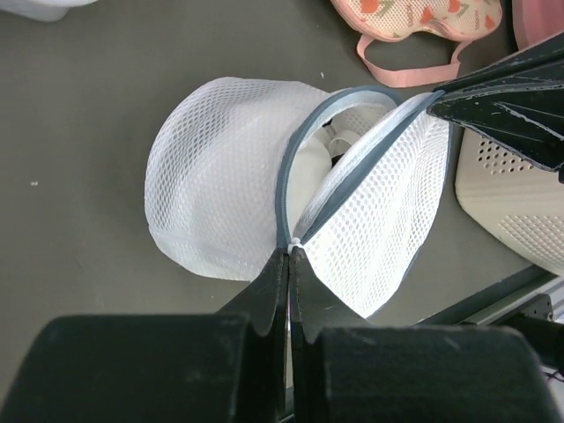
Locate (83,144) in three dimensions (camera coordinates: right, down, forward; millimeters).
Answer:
(-153, -51, 257)

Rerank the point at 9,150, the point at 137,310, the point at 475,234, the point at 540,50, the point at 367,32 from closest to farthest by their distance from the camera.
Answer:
the point at 540,50 → the point at 9,150 → the point at 137,310 → the point at 367,32 → the point at 475,234

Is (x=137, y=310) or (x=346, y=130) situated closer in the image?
(x=346, y=130)

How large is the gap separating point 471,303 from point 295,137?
0.430 metres

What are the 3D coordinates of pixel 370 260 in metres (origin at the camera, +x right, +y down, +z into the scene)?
(0.047, 0.027, 0.194)

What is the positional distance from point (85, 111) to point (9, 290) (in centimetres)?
13.8

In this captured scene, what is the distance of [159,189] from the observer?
0.689ft

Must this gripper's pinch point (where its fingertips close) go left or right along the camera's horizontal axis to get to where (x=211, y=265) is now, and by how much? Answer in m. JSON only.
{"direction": "left", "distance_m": 0.046}

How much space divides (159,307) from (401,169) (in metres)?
0.215

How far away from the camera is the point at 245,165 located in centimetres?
18.8

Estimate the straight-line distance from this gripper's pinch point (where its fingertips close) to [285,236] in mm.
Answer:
10

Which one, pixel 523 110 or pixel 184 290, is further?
pixel 184 290

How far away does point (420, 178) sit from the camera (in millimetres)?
222

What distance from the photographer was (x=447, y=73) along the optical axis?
0.452 metres

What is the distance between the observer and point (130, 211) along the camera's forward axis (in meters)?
0.272

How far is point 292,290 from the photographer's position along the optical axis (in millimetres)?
99

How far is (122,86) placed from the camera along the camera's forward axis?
0.889 feet

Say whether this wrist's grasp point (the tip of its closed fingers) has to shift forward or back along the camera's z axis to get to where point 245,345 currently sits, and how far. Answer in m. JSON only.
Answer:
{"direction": "back", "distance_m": 0.111}

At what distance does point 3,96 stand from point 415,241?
30.1 centimetres

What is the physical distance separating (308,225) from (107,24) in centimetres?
24.1

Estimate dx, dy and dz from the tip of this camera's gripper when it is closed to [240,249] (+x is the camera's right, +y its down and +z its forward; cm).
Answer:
(-2.6, 0.1, 3.4)

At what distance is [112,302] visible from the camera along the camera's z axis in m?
0.264

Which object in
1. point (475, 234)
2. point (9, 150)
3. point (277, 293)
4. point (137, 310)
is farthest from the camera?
point (475, 234)

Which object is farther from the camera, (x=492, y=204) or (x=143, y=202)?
(x=492, y=204)

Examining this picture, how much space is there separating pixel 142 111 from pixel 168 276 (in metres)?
0.136

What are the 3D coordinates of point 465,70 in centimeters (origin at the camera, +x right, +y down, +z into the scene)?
(25.0, -19.8, 47.5)

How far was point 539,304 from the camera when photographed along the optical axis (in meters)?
0.533
